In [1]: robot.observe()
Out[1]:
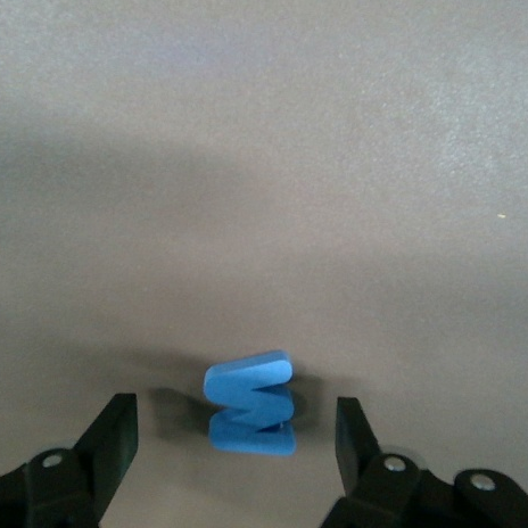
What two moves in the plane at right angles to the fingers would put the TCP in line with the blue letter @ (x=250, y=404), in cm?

right 0.6 and up 1.2

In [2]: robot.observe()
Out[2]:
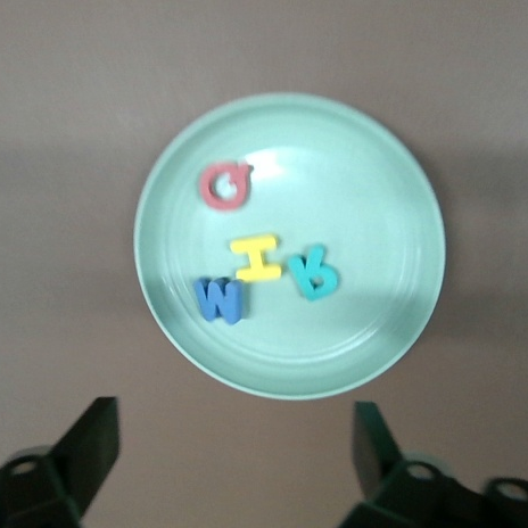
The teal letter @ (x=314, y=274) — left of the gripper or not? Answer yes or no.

No

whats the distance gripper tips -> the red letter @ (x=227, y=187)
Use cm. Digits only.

17.3

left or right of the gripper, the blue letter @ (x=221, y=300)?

left

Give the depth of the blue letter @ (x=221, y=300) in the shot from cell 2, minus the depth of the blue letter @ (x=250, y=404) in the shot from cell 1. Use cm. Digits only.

15.5

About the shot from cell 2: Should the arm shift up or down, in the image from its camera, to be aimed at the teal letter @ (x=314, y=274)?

up

